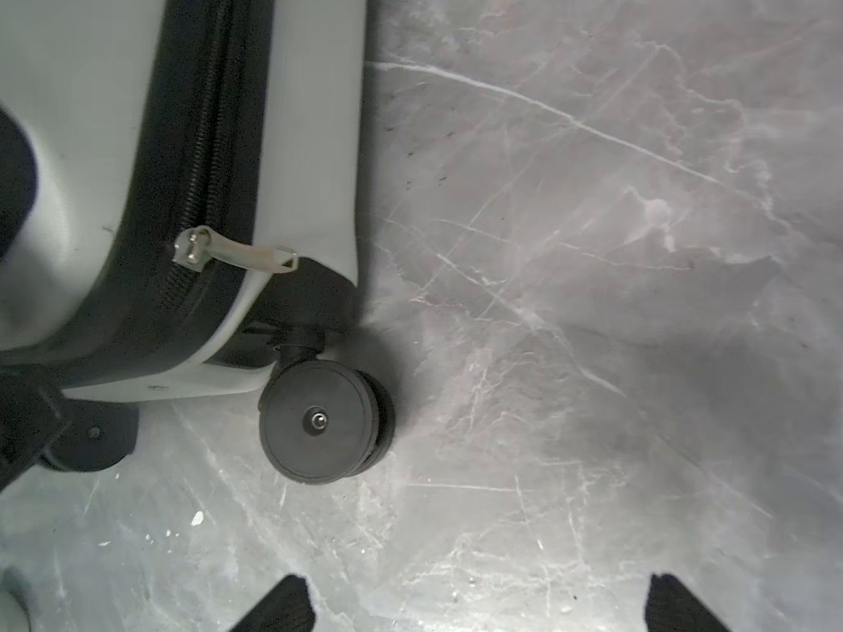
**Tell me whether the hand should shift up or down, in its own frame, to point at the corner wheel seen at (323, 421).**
Down

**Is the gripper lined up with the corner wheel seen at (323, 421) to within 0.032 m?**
No

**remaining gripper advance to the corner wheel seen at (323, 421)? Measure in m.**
0.100 m

